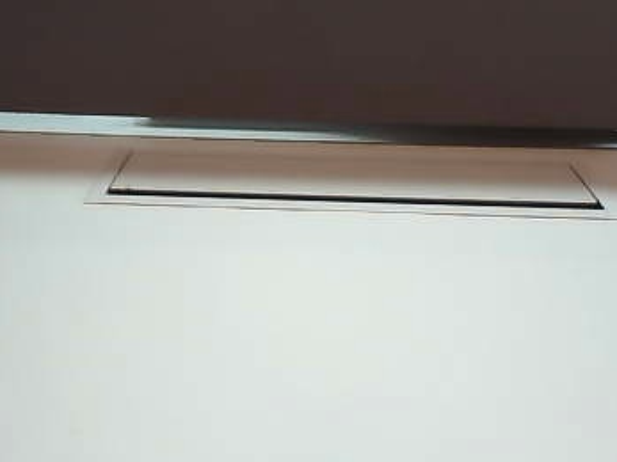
Is it more than 7 inches from the camera to the spot at 253,391? Answer: yes
What's the range from the camera to the spot at 434,119? Reply in plain English. Answer: Depth: 29.0 inches.
Using depth, how far is the spot at 16,427 from the spot at 255,279? Reply in plain English. Answer: Straight line: 7.2 inches.
Could you check which is nearer to the camera, the spot at 491,322 or the spot at 16,427? Reply in plain English. Answer: The spot at 16,427 is closest.
Where along the depth axis is the spot at 18,286, counting from the camera? Reply in plain English. Answer: 19.5 inches.
